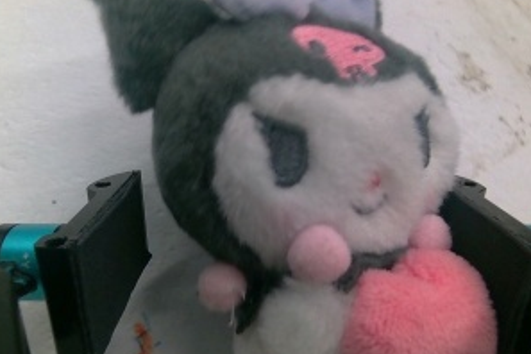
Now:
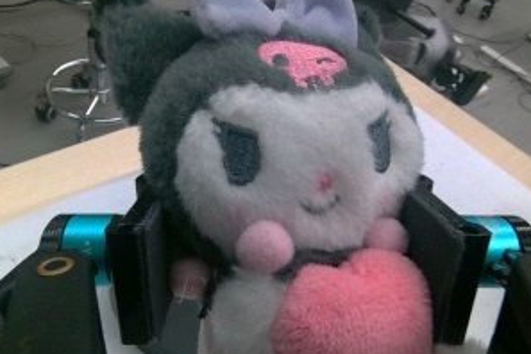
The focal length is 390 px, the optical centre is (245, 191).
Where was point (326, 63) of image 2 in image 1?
moved
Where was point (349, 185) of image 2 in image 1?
moved
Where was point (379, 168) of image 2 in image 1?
moved
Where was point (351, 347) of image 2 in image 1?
moved
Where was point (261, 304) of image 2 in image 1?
moved
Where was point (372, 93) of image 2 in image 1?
moved
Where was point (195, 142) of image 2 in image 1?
moved
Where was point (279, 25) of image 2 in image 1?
moved
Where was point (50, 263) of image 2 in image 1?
on the gripper
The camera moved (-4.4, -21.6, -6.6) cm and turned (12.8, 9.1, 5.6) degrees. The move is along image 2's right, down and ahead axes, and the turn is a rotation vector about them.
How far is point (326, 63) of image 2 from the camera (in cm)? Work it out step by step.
Same point in image 1: it moved, so can't triangulate
Depth by eye: about 8.3 cm
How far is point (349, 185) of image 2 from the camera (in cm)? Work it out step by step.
Same point in image 1: it moved, so can't triangulate
Depth by eye: about 7.8 cm
